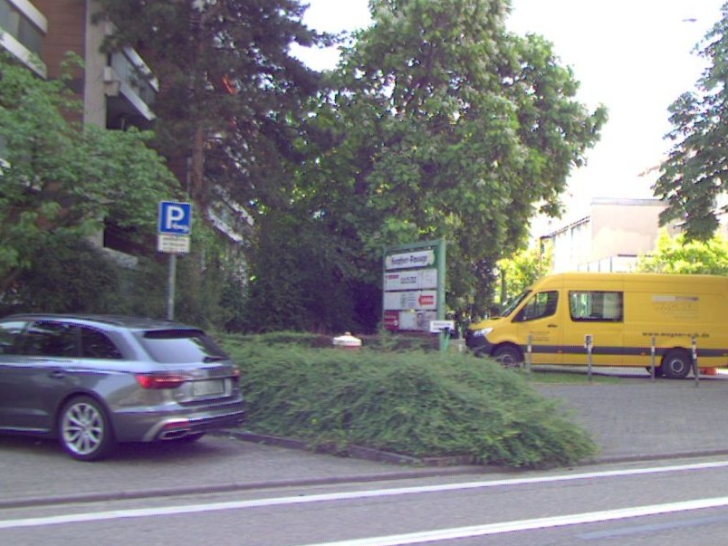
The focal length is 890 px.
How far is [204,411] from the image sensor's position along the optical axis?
9437mm

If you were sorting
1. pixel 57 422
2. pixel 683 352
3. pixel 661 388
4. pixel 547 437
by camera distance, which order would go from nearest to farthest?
pixel 57 422, pixel 547 437, pixel 661 388, pixel 683 352

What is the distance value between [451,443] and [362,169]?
610 inches

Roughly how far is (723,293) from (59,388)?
58.2 feet

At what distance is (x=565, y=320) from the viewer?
73.1ft

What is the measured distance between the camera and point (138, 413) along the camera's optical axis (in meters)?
8.89

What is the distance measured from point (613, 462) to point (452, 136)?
15477mm

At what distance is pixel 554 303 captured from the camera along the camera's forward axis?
22314 mm

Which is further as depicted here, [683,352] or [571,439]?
[683,352]

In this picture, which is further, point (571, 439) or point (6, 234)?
point (6, 234)

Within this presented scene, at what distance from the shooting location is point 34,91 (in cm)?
1365

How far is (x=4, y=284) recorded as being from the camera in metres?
17.2

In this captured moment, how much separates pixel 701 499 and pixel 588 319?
15.2 meters

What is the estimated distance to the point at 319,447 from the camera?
9940mm

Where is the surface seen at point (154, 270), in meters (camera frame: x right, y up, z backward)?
(-5.34, 0.06, -23.28)

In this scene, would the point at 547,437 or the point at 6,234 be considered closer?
the point at 547,437

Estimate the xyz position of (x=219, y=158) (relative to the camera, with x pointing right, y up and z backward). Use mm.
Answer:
(-4011, 3050, -25541)

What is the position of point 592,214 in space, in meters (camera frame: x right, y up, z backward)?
(13.62, 3.34, -52.51)

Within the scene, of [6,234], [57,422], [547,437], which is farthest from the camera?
[6,234]

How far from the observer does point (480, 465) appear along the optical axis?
369 inches

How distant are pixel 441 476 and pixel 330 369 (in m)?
2.65

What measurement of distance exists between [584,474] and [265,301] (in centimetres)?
1560

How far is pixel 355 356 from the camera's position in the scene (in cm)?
1104
